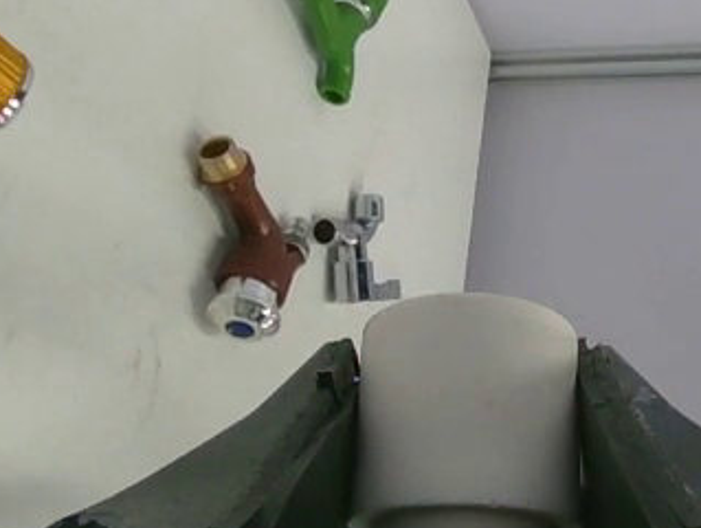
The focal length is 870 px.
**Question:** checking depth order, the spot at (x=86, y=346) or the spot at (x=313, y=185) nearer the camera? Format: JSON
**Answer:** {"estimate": "spot at (x=86, y=346)"}

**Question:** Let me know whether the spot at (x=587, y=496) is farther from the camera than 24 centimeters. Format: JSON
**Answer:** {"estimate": false}

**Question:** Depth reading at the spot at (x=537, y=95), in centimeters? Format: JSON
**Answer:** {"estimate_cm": 99.6}

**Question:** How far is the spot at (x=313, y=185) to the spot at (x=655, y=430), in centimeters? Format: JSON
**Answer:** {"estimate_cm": 49.1}

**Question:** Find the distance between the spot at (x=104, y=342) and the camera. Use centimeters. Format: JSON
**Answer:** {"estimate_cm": 39.7}

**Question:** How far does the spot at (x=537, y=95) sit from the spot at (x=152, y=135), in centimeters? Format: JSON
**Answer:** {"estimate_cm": 66.8}

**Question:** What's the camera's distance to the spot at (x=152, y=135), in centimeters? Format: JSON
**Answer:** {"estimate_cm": 42.2}

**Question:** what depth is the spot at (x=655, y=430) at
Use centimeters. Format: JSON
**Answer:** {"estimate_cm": 9.5}

